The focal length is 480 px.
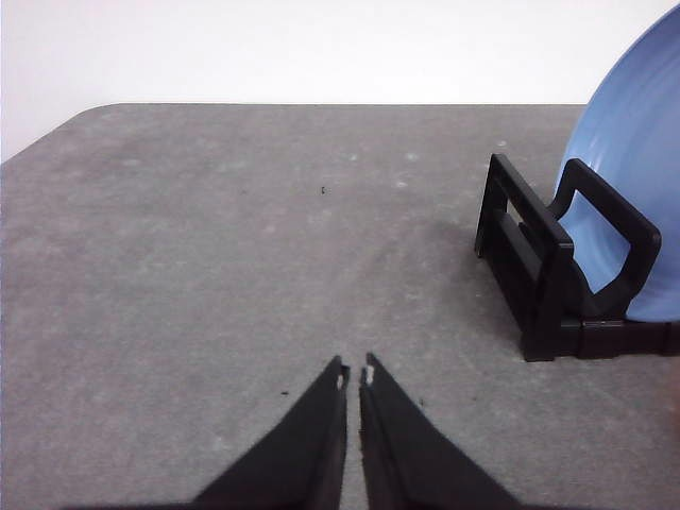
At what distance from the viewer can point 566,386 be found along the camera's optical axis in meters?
0.263

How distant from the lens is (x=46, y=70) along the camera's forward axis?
672 millimetres

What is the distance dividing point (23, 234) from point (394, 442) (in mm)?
418

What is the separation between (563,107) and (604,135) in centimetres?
36.0

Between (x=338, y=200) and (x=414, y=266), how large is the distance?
0.122 meters

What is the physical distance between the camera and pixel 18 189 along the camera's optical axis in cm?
46.4

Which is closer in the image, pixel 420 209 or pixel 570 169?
pixel 570 169

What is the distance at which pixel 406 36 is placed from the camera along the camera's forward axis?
0.646m

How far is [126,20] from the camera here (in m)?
0.639

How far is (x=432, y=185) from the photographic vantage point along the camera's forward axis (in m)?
0.474

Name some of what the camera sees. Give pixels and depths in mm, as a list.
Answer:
- blue plate [638,159]: 331 mm

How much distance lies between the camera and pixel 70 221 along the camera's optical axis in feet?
1.348

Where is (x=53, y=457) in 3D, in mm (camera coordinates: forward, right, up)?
(225, -140, -95)

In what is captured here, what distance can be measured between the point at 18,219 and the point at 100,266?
123 millimetres

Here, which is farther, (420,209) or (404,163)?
(404,163)

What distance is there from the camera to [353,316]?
310 mm

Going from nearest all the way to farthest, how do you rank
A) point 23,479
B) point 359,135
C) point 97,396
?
1. point 23,479
2. point 97,396
3. point 359,135

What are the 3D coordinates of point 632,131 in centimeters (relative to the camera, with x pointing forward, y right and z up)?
(33.9, 19.5, 8.6)
